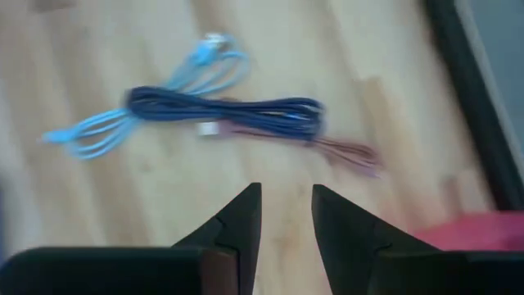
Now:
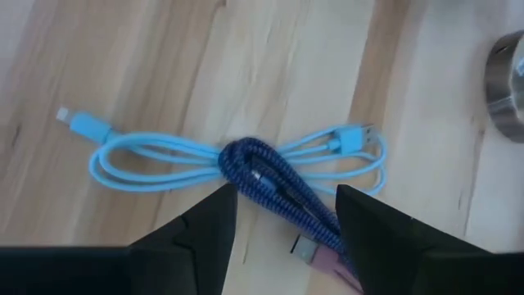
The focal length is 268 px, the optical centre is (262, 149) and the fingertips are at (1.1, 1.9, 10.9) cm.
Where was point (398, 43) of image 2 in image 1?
out of view
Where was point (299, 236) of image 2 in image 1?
[198, 124]
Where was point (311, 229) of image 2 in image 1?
[203, 114]
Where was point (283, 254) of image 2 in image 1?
[199, 139]
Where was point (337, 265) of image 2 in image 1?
[232, 127]
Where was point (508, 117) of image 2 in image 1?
out of view
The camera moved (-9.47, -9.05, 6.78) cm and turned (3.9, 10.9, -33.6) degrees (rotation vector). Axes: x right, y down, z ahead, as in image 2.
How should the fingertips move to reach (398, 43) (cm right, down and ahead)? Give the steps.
In image 1: out of view, so can't triangulate
Estimated depth ≈ 18.2 cm
Right of the camera = (x - centre x) × depth / focal length = (398 - 262) × 18.2 / 268 = 9.2 cm
Down from the camera = (y - centre y) × depth / focal length = (43 - 149) × 18.2 / 268 = -7.2 cm
Offset = (right, down, depth) - fingertips = (9.2, -7.2, 18.2) - (1.1, 1.9, 10.9) = (8.1, -9.1, 7.3) cm
Between the fingers? no
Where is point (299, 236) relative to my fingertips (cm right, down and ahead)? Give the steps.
In image 1: (198, 124)
Lens distortion: small
With the camera's turn undone = (198, 124) rotated by (-3.9, -10.9, 33.6) degrees = (166, 93)
Parallax in y = 93 - 236 = -143 px
Pixels from centre = 93 - 149 = -56 px
Depth = (focal length × move down - pixels from centre × move ahead) / parallax = (268 × (-9.05) - (-56) × 6.78) / (-143) = (-2425.4 - (-379.68)) / (-143) = -2045.72 / (-143) = 14.3 cm
Right of the camera = (x - centre x) × depth / focal length = (299 - 262) × 14.3 / 268 = 2.0 cm
Down from the camera = (y - centre y) × depth / focal length = (236 - 149) × 14.3 / 268 = 4.6 cm
Offset = (right, down, depth) - fingertips = (2.0, 4.6, 14.3) - (1.1, 1.9, 10.9) = (0.9, 2.7, 3.4) cm
Between the fingers? no
